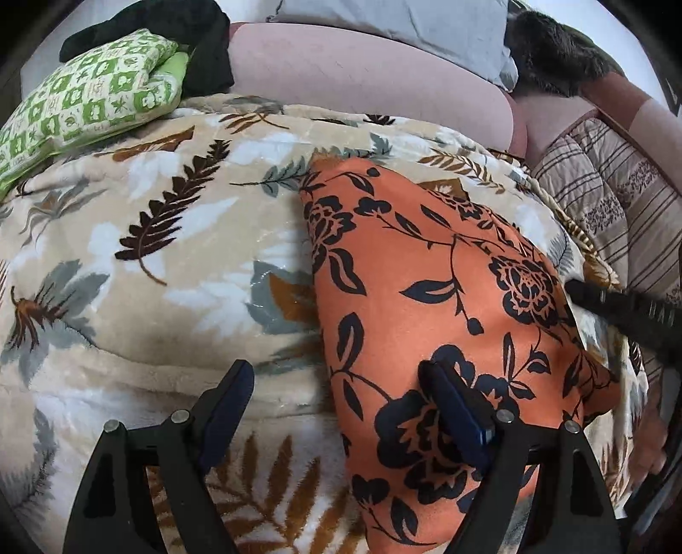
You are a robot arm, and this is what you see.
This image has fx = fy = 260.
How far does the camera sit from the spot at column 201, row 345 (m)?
The spot at column 201, row 345 sits about 0.146 m away.

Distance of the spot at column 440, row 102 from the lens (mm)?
386 mm.

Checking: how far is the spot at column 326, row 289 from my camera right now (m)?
The camera is 0.147 m from the spot at column 326, row 289.

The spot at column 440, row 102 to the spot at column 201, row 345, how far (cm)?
Approximately 55.5 cm.

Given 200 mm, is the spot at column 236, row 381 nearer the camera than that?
Yes

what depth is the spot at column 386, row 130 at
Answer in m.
Roughly 0.373 m from the viewpoint.

